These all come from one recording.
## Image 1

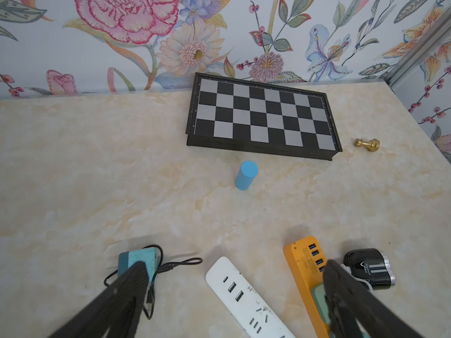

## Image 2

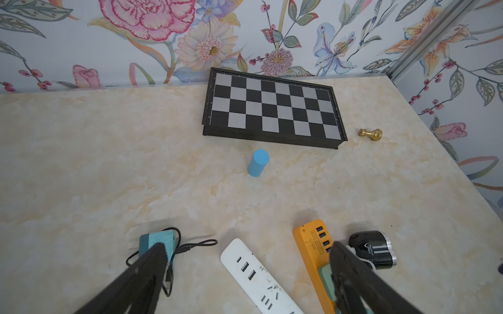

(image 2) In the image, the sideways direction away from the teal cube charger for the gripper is right.
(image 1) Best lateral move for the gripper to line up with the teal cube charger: left.
